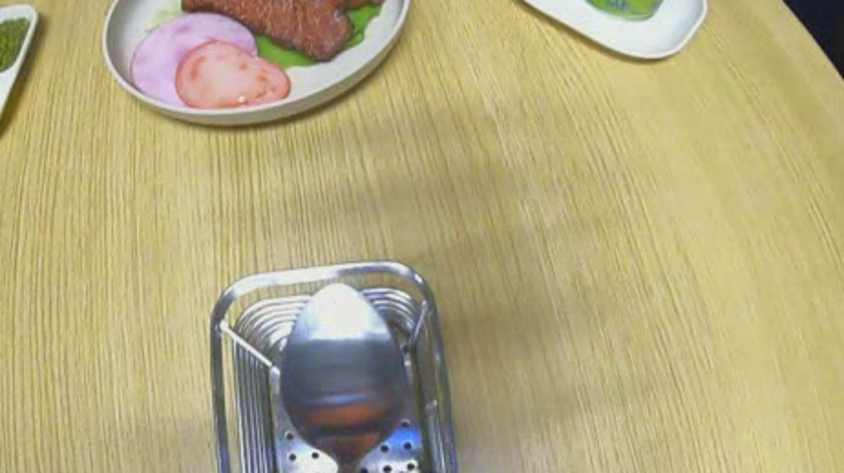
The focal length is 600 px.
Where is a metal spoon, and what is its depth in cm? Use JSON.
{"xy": [340, 360], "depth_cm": 16.0}
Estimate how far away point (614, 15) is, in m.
0.343
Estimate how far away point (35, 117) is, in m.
0.356
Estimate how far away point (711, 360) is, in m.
0.267
